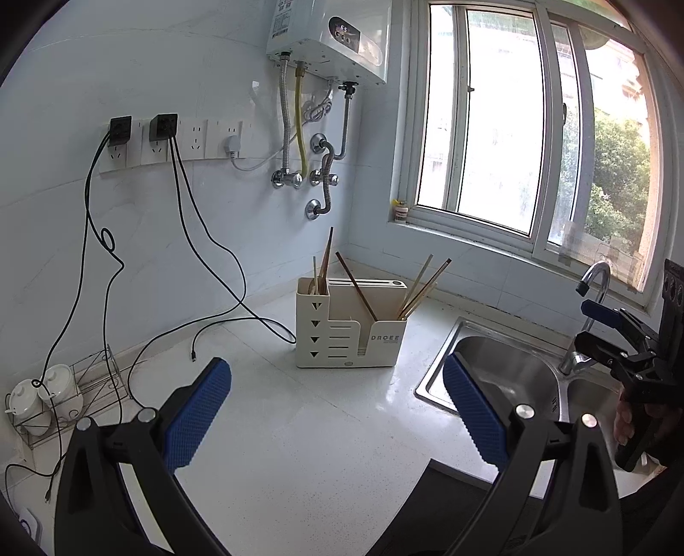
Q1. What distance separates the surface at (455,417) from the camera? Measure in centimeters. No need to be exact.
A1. ~41 centimeters.

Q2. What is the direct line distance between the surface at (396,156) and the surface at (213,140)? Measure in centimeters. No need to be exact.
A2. ~60 centimeters.

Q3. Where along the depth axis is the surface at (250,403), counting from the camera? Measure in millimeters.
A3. ~418 millimeters.

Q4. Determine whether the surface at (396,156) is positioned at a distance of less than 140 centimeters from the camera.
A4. Yes.

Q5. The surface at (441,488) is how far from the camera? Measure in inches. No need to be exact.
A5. ~11 inches.

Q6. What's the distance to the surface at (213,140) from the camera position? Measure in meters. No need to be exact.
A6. ~0.45 meters.

